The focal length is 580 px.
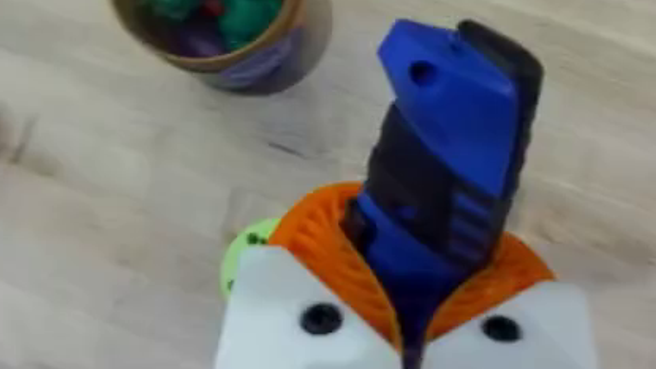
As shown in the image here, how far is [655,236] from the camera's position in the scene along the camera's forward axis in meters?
0.45

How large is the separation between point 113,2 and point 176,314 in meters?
0.24

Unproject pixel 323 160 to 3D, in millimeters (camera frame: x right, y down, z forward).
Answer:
(-3, -20, 489)

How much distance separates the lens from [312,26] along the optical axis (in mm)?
509

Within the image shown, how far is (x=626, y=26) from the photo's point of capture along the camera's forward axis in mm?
475

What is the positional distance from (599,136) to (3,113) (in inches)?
20.08

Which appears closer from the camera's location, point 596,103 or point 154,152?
point 596,103

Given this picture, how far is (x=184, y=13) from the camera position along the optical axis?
446 mm

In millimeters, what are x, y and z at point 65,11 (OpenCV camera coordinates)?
(-232, -154, 539)

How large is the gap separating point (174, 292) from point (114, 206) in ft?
0.29

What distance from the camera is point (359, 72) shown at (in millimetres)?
497

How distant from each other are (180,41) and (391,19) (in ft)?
0.58

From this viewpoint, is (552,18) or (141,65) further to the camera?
(141,65)

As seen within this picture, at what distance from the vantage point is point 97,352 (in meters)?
0.49

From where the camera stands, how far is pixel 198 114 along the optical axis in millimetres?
508

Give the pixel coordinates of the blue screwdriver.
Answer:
(449,160)

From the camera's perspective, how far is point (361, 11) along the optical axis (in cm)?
50.5

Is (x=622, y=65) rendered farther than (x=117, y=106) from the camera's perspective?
No
